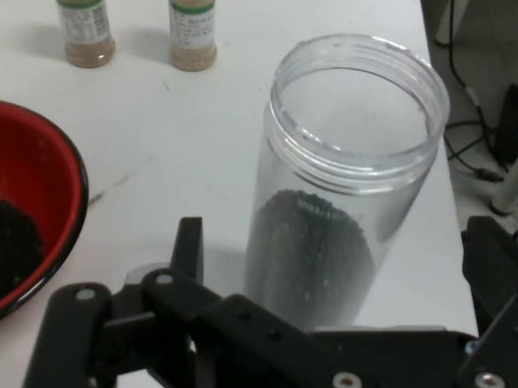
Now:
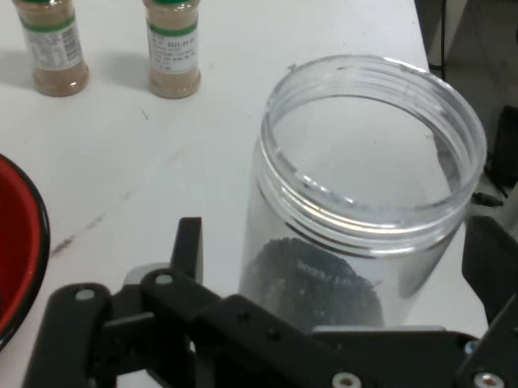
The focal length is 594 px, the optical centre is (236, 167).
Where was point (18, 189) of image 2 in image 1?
[59, 147]
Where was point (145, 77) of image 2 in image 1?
[166, 51]
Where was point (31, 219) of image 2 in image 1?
[71, 172]
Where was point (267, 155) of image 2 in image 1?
[275, 113]
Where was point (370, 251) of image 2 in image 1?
[355, 190]
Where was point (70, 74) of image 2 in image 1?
[99, 47]
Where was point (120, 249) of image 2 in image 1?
[145, 204]
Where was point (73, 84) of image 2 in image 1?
[101, 56]
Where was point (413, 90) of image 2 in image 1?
[396, 64]
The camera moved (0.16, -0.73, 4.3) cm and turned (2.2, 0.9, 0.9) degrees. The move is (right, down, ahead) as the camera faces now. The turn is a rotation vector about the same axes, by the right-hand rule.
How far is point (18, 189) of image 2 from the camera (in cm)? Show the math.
In image 1: (59, 147)
Lens distortion: small
Corrected for the turn = (59, 147) rotated by (-2.2, -0.9, -0.9) degrees = (49, 173)
Shift in x = 49 - 18 = 31 px
Pixels from centre = 49 - 236 = -187 px
Depth = (focal length · move right - pixels from centre · move ahead) / shift = (594 · 0.16 - (-187) · 4.3) / 31 = (95.04 - (-804.1)) / 31 = 899.14 / 31 = 29.0 cm
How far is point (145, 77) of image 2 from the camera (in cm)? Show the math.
In image 1: (166, 51)
Lens distortion: small
Corrected for the turn = (166, 51) rotated by (-2.2, -0.9, -0.9) degrees = (155, 75)
Shift in x = 155 - 145 = 10 px
Pixels from centre = 155 - 236 = -81 px
Depth = (focal length · move right - pixels from centre · move ahead) / shift = (594 · 0.16 - (-81) · 4.3) / 10 = (95.04 - (-348.3)) / 10 = 443.34 / 10 = 44.3 cm
